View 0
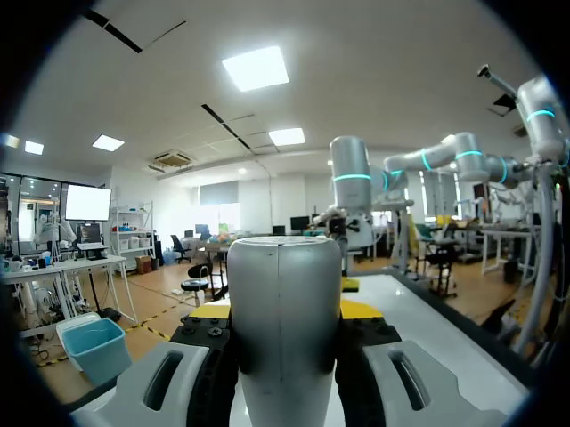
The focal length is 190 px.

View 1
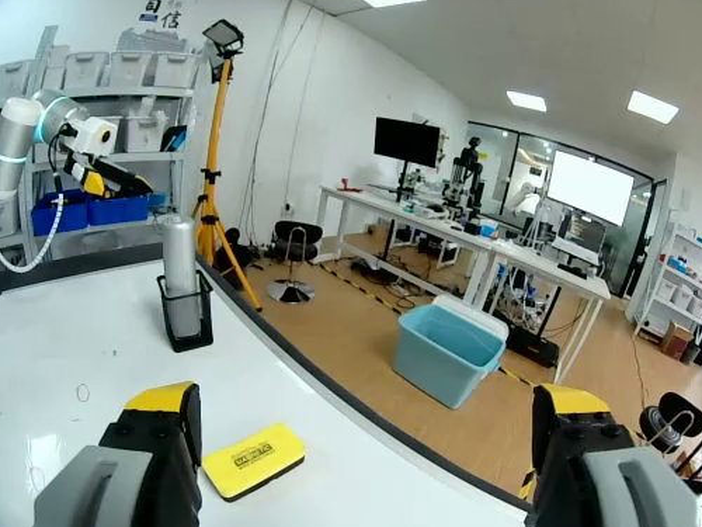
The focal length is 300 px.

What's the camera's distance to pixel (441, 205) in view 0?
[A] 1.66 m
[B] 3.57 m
[B] 3.57 m
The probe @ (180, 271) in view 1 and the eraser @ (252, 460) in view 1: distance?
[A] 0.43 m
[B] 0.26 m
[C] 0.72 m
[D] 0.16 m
[B] 0.26 m
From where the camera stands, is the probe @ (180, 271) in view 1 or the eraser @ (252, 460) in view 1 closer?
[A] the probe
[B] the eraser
[B] the eraser
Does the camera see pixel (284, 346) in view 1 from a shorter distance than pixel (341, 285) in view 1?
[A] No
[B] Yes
[B] Yes
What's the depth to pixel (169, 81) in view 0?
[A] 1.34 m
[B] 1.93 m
[A] 1.34 m
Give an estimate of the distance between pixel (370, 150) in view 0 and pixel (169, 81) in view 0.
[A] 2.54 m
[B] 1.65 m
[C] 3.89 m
[C] 3.89 m
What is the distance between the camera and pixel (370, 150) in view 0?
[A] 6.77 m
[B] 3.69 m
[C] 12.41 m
[B] 3.69 m
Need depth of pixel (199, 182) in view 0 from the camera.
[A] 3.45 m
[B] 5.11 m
[B] 5.11 m
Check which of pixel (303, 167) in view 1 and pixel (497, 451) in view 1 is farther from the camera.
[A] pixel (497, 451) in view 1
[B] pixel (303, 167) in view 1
[B] pixel (303, 167) in view 1
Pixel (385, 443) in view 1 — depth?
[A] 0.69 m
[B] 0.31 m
[B] 0.31 m
